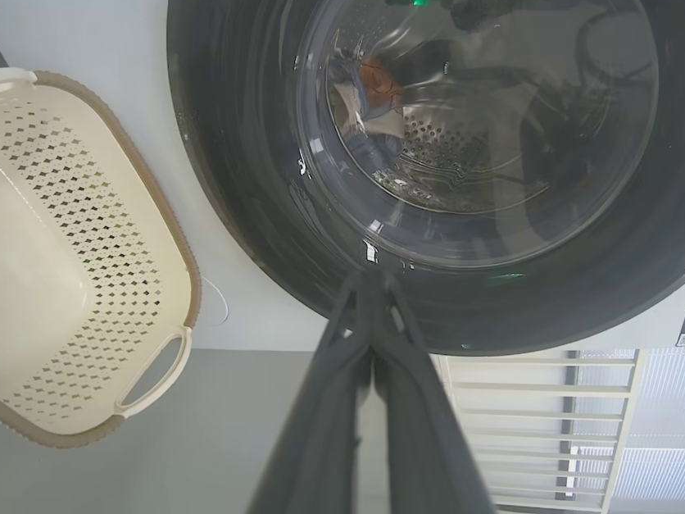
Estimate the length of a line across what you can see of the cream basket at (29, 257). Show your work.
Real size ~ 28.3 cm
Edges: (29, 71), (29, 438)
Apparent size = 438 - 71 = 367 px
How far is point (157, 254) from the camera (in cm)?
44.6
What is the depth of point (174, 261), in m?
0.45
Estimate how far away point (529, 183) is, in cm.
36.3
